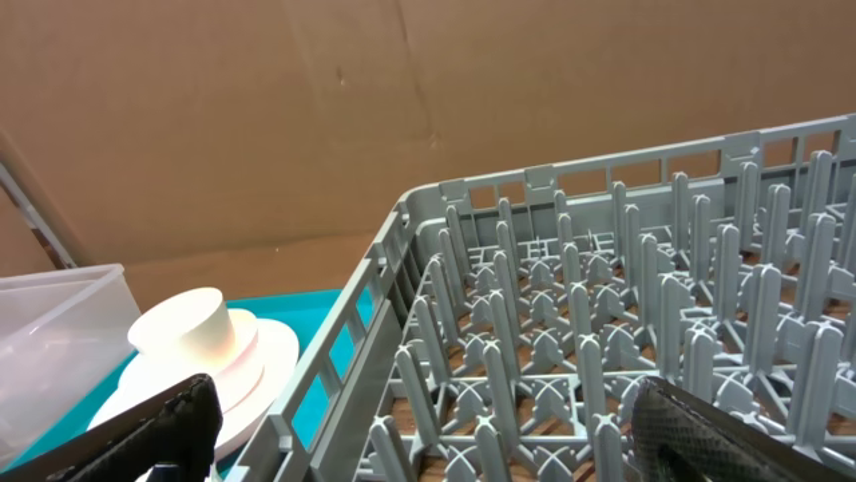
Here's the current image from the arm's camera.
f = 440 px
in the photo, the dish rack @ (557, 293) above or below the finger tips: above
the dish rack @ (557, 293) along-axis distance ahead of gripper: 27.8 cm
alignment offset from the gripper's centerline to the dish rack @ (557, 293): right 12.3 cm / down 14.5 cm
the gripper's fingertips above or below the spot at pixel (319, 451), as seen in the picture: above
